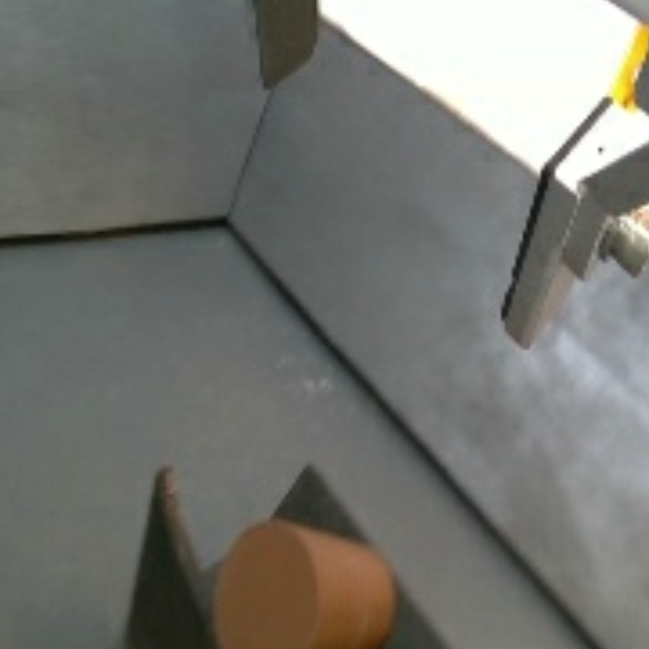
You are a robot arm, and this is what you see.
Question: i need the depth for the surface at (185, 261)
Answer: 0.490 m

Question: Depth of the surface at (423, 232) from the viewer?
Answer: 0.481 m

Question: Ranking the surface at (225, 102) and the surface at (5, 405) by distance from the camera, which comes out farther?
Answer: The surface at (225, 102)

Question: Which one is less deep in the scene, the surface at (124, 326) or the surface at (279, 55)?
Answer: The surface at (279, 55)

Question: I'd like the distance from the camera to the surface at (228, 250).
Answer: 0.527 m

